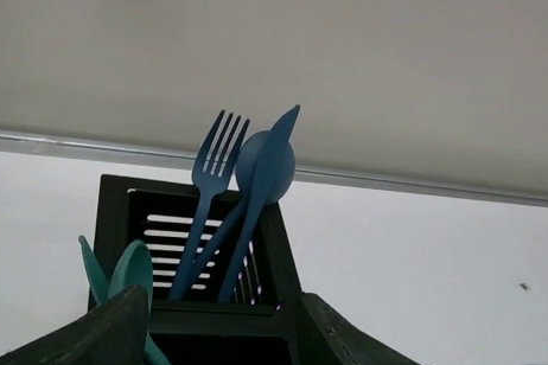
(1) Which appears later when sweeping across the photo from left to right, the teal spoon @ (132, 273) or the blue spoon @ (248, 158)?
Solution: The blue spoon
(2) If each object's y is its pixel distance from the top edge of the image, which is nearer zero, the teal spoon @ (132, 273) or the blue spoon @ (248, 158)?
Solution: The blue spoon
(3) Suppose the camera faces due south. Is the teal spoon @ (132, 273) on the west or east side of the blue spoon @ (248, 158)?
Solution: East
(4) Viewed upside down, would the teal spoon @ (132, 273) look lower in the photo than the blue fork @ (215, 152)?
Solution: No
